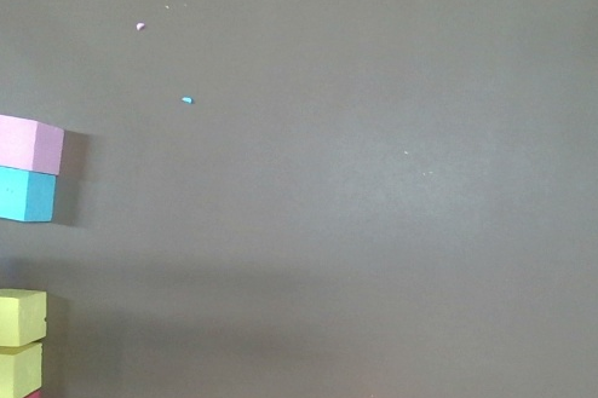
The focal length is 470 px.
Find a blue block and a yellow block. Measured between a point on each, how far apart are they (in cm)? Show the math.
Blue block: at (13, 195), depth ≈ 55.6 cm
Yellow block: at (9, 316), depth ≈ 57.1 cm
Offset in the image plane ≈ 14.7 cm
Depth offset = 57.1 − 55.6 = 1.5 cm
Total distance = √(offset in the image plane² + depth offset²) = √(14.7² + 1.5²) = 14.8 cm
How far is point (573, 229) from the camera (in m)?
0.611
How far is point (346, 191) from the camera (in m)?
0.610
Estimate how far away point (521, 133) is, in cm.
59.8
